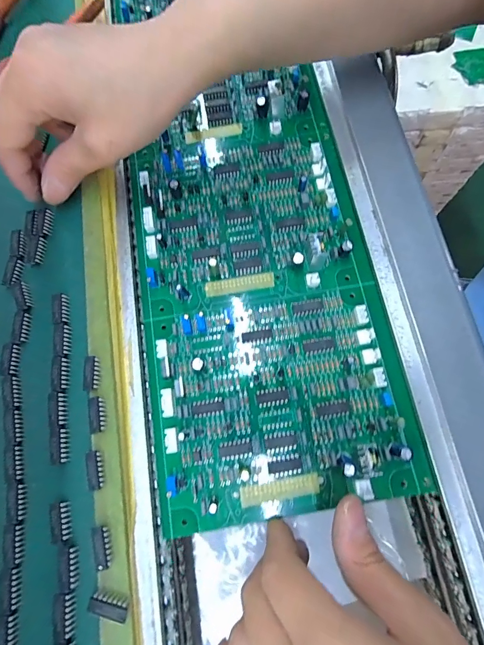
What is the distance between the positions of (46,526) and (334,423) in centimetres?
15.9

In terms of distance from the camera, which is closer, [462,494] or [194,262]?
[462,494]

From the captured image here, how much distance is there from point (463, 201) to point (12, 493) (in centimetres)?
137.9

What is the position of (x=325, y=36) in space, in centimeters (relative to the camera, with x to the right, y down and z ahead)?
(5.0, -16.9, 21.2)

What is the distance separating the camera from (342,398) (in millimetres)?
206

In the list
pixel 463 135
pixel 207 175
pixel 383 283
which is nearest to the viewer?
pixel 383 283

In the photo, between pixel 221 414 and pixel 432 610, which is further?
pixel 221 414

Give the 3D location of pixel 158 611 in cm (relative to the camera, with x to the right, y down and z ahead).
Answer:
(-4.2, 14.6, 18.0)

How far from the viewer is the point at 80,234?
229mm

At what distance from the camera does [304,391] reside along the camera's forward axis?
0.209 metres

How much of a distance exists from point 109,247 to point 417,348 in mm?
197

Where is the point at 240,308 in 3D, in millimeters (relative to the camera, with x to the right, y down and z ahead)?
(-1, -9, 226)

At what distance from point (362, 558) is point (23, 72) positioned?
0.877 feet

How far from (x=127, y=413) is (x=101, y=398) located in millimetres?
16

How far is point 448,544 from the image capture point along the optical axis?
0.616ft

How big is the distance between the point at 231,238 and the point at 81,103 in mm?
110

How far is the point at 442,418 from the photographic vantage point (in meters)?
0.195

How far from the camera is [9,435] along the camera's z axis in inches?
7.70

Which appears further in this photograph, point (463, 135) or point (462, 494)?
point (463, 135)

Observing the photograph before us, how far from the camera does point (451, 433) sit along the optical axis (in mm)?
193

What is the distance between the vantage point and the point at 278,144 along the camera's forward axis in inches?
10.08

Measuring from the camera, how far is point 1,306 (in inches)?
8.81

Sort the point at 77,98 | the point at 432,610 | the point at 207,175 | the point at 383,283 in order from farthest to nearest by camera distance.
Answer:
the point at 207,175, the point at 383,283, the point at 77,98, the point at 432,610
